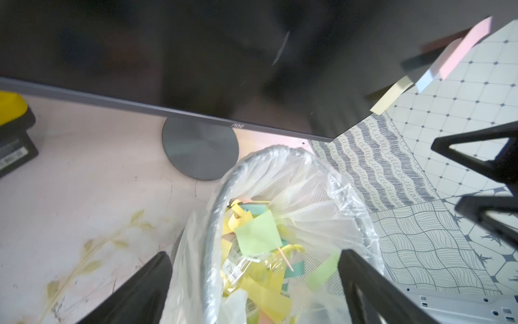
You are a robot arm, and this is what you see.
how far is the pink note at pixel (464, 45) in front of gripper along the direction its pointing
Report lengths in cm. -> 27 cm along the approach axis.
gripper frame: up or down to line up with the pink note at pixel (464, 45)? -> You'd move up.
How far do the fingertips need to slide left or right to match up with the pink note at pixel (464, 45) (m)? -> From here, 0.33 m to the right.
